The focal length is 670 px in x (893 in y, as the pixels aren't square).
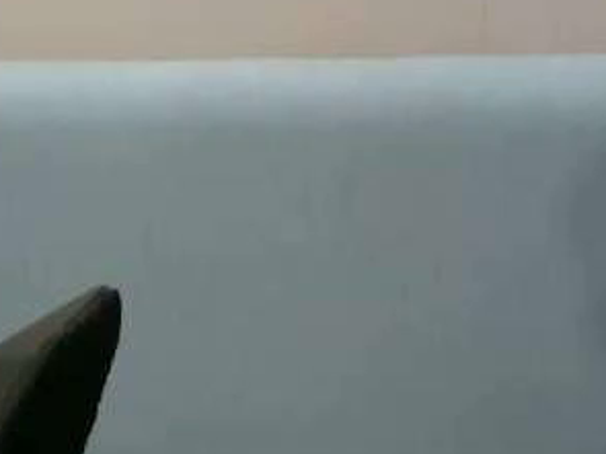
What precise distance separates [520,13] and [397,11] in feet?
0.45

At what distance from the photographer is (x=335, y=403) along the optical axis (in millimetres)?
667

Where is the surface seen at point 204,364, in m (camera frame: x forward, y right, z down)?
(0.687, -0.102, 0.108)

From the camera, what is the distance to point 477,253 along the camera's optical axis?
2.037 ft

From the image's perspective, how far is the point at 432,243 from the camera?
62.7 centimetres

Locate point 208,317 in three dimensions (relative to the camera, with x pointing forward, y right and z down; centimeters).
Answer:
(67.9, -9.5, 7.0)

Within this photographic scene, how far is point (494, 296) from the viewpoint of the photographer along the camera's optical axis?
625 millimetres

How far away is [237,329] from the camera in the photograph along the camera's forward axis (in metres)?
0.67

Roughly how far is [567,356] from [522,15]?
305 millimetres

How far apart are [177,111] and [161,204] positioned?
7.6cm

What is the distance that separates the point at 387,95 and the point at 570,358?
0.26 meters

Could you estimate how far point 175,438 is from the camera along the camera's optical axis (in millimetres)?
704

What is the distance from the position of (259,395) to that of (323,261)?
127 millimetres

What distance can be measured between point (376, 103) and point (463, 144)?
0.08 m

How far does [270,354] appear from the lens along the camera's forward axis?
0.67 m

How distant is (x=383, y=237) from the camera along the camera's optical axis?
2.082 ft

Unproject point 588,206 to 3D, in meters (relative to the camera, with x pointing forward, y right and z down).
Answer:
(0.593, 0.257, -0.013)

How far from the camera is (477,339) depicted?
2.077 ft
